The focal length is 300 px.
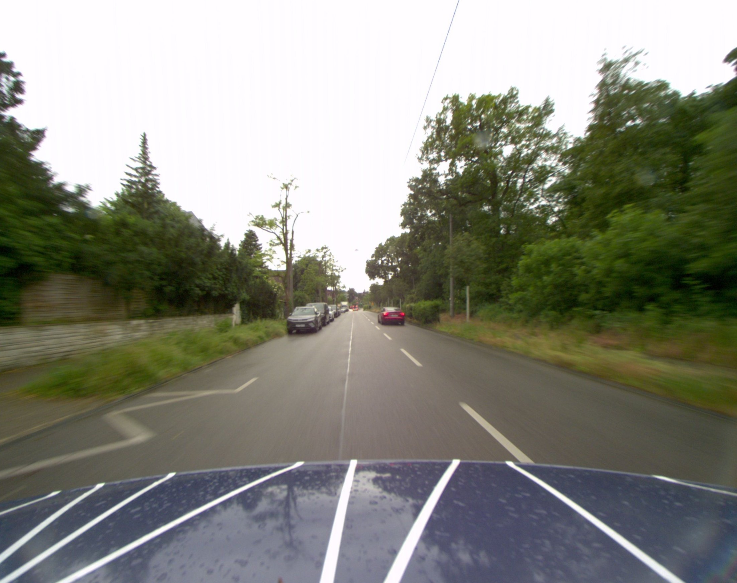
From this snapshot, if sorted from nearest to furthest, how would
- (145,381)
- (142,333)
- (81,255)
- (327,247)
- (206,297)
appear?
(145,381) < (81,255) < (142,333) < (206,297) < (327,247)

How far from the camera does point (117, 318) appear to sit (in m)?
10.8

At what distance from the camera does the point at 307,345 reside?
13061mm

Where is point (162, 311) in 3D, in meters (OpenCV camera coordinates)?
(-9.18, 0.85, 12.98)

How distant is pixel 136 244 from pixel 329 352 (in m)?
8.72

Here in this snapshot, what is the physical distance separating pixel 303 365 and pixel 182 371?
306cm

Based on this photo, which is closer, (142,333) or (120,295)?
(120,295)

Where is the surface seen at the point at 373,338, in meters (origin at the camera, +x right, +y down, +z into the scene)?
(0.21, 2.29, 14.61)

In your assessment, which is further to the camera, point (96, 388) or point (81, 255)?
point (81, 255)

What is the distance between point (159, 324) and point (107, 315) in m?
2.39

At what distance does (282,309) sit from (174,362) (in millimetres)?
29326

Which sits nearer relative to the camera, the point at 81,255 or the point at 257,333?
the point at 81,255

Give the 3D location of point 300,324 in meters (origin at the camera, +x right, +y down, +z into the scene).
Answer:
(-4.09, 1.91, 17.61)

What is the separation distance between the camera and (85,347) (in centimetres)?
904

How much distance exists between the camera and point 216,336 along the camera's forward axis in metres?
10.2

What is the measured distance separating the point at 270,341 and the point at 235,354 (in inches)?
178

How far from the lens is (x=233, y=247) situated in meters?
17.4

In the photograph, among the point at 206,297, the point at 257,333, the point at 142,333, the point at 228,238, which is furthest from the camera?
the point at 228,238

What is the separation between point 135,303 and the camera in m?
11.8

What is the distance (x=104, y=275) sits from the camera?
1000 cm

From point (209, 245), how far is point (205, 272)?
4.42 ft

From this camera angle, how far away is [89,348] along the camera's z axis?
9.14 m

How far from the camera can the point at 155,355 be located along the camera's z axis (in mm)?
6640
